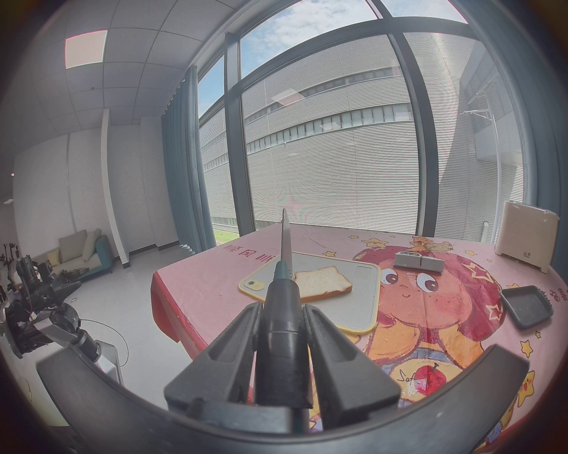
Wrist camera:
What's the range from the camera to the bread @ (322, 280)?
Approx. 27 cm
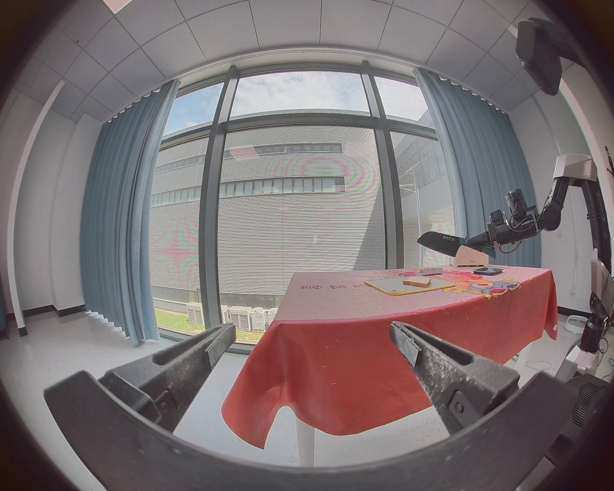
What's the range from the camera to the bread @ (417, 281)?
Approx. 45 cm
